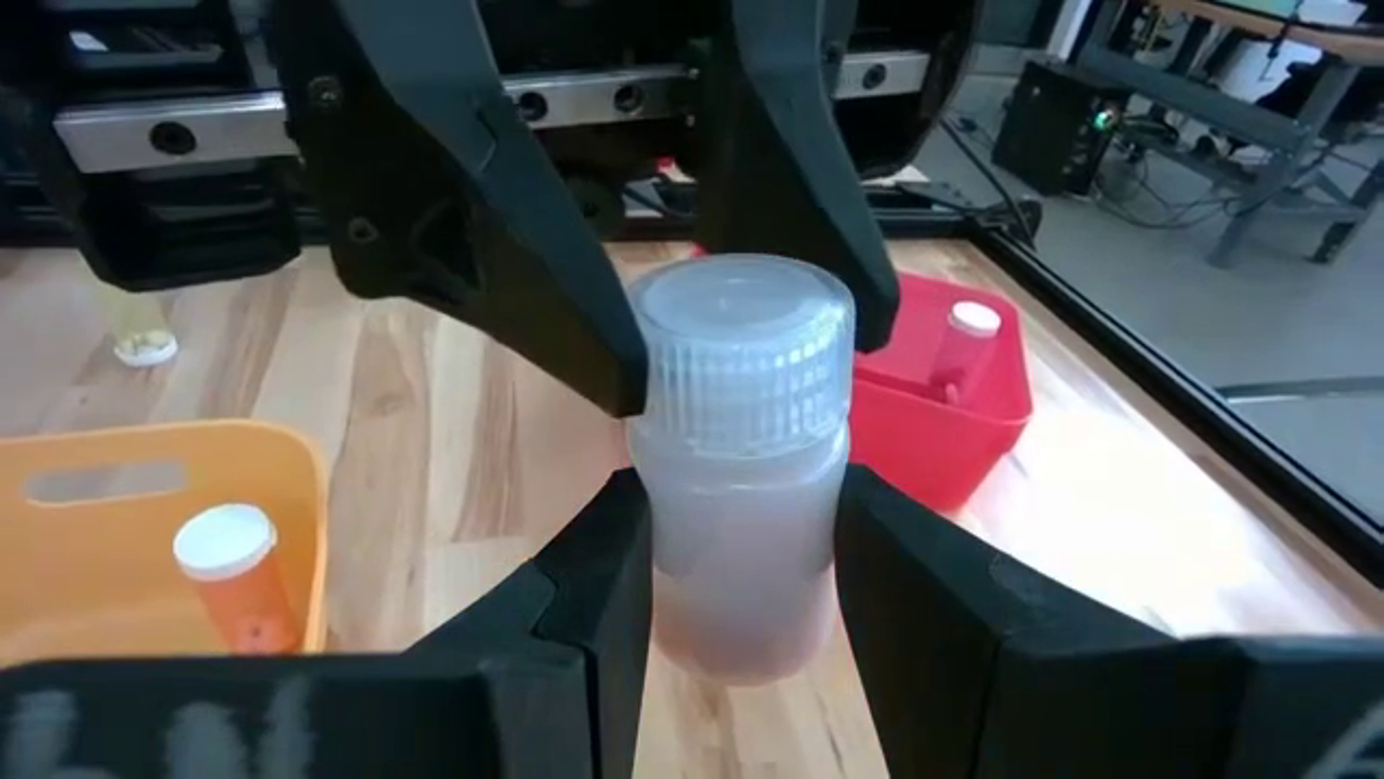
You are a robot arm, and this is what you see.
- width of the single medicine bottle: 3 centimeters
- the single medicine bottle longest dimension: 6 centimeters
